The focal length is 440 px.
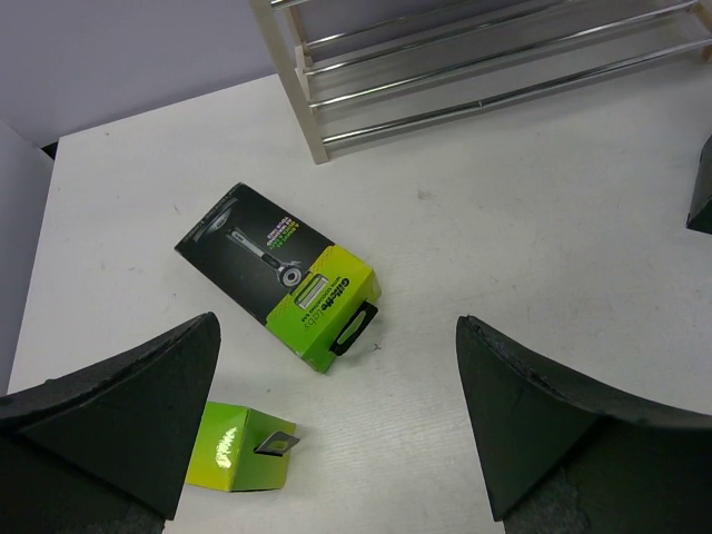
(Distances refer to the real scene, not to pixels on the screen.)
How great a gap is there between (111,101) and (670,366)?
2.326 ft

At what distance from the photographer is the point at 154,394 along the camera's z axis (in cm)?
10.1

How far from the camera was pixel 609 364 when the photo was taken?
0.355 metres

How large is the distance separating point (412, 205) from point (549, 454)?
15.50 inches

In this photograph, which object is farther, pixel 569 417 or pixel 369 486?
pixel 369 486

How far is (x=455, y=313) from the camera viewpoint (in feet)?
1.314

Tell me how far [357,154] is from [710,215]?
1.116 feet

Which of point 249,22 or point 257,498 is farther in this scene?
point 249,22

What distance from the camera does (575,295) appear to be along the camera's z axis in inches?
15.15

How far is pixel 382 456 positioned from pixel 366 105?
0.399 m

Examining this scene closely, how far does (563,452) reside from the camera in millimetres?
76

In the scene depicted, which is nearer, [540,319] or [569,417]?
[569,417]

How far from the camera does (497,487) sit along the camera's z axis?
109mm

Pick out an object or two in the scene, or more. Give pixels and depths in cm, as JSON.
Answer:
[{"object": "black-and-green razor box", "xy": [278, 274], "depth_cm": 39.3}, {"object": "table", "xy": [534, 245], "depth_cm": 41.3}]

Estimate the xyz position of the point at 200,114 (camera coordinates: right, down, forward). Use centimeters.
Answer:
(-20.7, -21.4, 58.8)

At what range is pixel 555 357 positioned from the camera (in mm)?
366

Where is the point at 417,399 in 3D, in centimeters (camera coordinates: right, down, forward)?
(5.5, 10.9, 37.4)

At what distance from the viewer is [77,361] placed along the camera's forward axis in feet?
1.504
